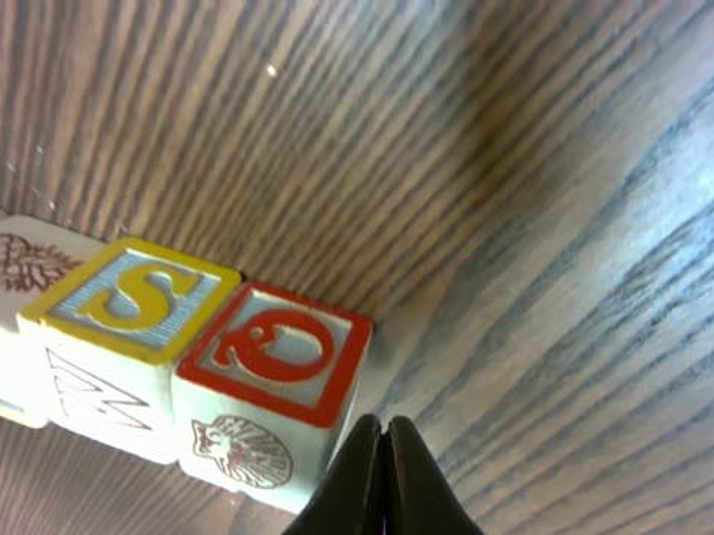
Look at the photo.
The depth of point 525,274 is 3 in.
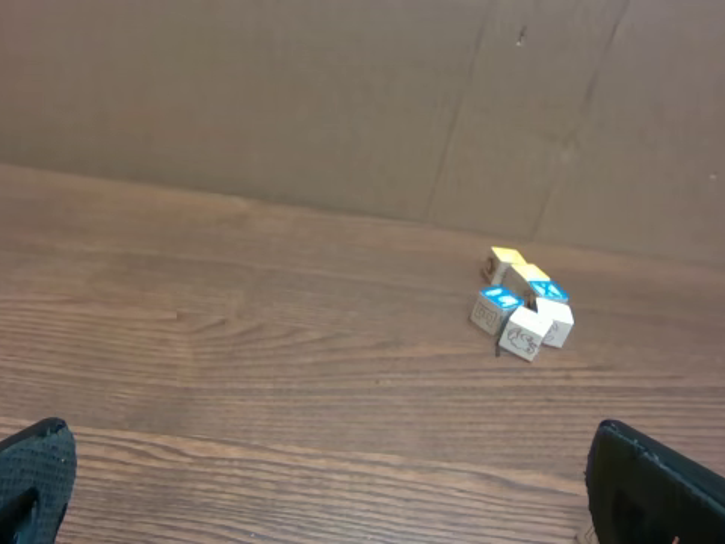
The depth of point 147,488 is 10 in.
